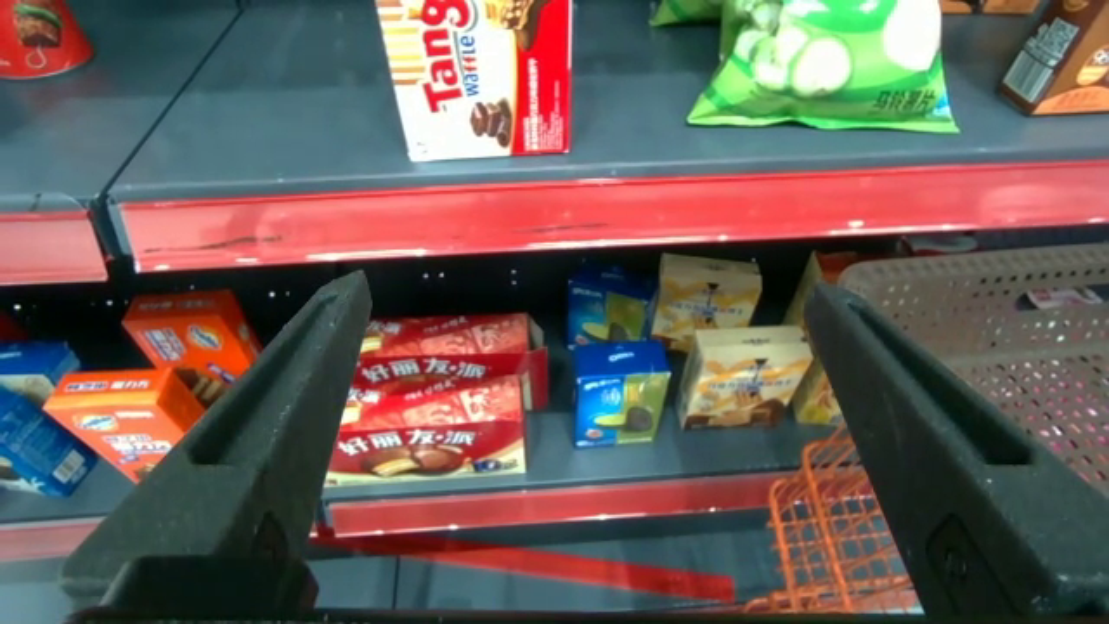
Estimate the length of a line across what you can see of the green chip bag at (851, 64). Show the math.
Real size ≈ 13.0 cm
Edges: (723, 60), (941, 67)
Size in pixels = sqrt((941 - 723)^2 + (67 - 60)^2) = 218 px
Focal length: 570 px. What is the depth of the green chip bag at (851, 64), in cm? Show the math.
Depth = focal length * real size / size in pixels = 570 * 13.0 / 218 = 34.0 cm
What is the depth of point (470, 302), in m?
0.753
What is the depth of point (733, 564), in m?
0.857
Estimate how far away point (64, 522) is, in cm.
60.0
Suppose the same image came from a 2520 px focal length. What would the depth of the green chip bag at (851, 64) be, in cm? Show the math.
Depth = focal length * real size / size in pixels = 2520 * 13.0 / 218 = 150.3 cm
